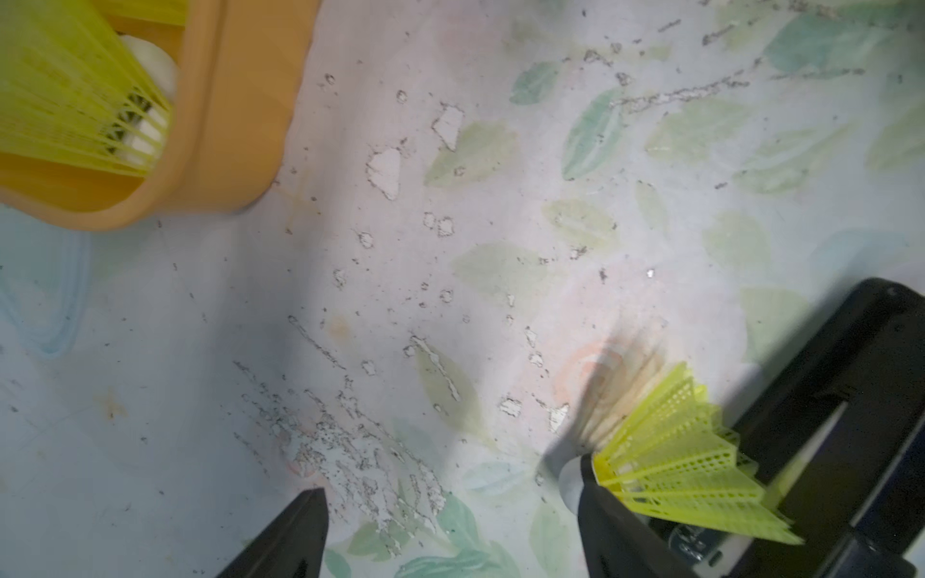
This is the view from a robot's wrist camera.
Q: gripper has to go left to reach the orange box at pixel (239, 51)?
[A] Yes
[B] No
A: A
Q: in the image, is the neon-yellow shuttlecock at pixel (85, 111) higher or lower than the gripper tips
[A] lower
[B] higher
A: B
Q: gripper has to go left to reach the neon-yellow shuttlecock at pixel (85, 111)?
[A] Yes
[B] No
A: A
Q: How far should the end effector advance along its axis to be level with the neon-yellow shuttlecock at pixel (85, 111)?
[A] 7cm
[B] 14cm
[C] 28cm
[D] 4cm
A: A
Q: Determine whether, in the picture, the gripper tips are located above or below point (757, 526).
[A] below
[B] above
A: B
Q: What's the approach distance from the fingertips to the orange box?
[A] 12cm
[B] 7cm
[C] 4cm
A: B
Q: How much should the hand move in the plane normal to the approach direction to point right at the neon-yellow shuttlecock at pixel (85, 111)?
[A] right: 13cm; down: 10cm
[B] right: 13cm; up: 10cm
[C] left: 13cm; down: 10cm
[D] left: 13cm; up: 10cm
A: D
